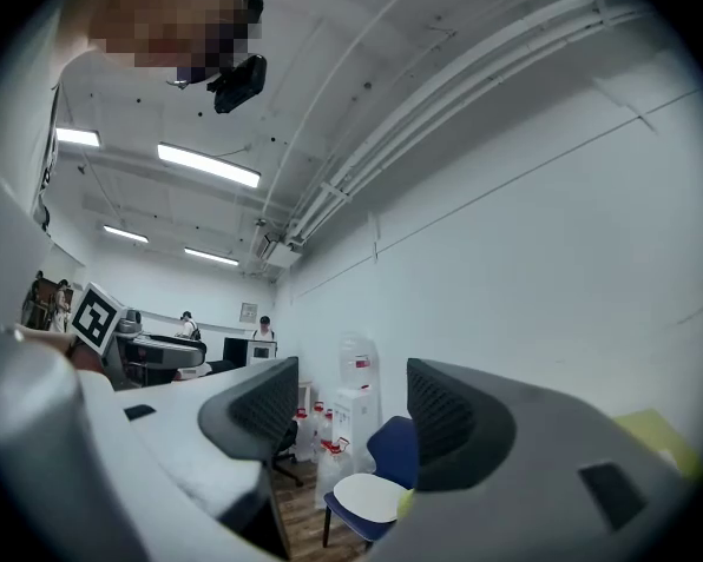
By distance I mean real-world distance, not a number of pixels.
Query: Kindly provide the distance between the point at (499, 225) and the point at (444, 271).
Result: Approximately 0.48m.
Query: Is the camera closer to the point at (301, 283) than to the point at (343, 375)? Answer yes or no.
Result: No.
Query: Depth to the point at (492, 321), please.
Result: Approximately 0.87m.
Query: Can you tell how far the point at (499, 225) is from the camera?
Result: Approximately 0.90m.
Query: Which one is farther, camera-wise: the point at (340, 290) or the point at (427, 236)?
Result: The point at (340, 290).
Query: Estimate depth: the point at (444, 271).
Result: Approximately 1.19m.
